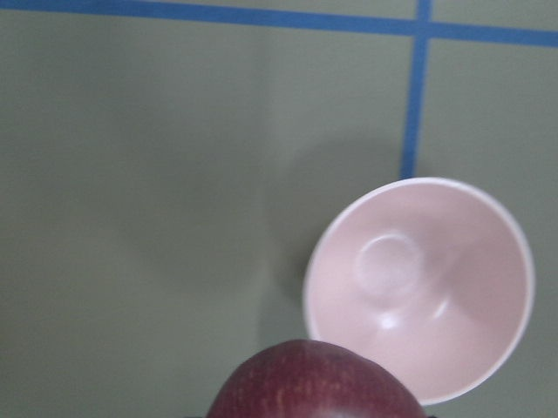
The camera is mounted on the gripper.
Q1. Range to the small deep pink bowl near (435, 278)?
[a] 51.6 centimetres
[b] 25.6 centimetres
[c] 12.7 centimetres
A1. b

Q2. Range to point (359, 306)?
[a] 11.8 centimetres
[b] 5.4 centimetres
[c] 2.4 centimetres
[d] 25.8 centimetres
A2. d

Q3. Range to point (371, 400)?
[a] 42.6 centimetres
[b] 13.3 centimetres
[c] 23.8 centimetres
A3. b

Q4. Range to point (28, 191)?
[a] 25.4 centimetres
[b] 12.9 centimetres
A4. a

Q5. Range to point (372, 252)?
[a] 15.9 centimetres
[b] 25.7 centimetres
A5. b

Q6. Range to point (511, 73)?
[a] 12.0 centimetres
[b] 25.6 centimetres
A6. b

